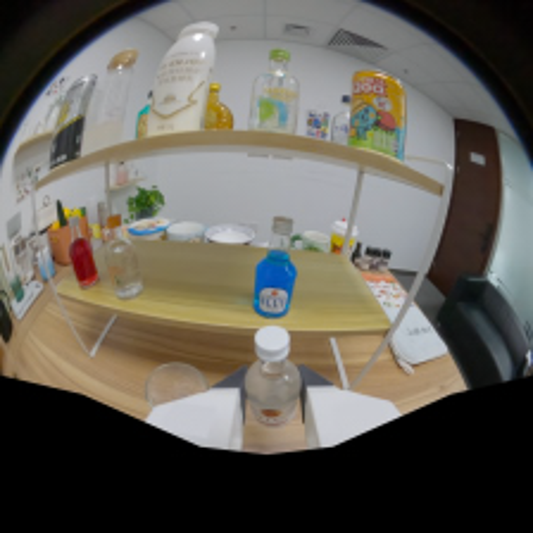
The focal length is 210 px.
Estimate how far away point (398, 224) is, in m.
2.029
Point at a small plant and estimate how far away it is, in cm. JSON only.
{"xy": [146, 201], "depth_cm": 119.7}
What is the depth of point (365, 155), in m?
0.118
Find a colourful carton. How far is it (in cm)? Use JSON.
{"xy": [377, 113], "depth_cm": 11.2}
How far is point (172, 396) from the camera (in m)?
0.191
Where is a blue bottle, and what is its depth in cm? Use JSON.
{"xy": [274, 286], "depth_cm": 19.0}
